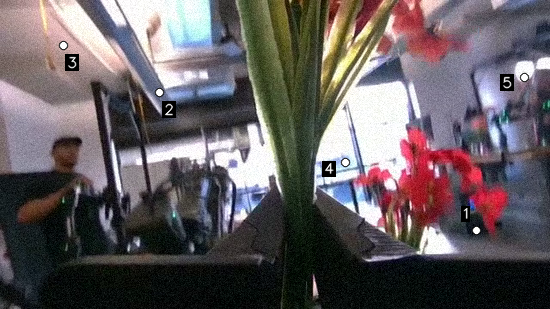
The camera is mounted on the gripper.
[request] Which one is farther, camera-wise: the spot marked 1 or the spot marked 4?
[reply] The farther one is the spot marked 4.
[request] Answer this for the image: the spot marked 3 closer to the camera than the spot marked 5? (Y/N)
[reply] Y.
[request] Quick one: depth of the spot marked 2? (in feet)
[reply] About 10.3 ft from the camera.
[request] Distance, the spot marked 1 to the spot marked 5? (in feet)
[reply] 5.8 ft
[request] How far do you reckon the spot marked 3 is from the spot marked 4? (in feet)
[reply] approx 11.2 ft
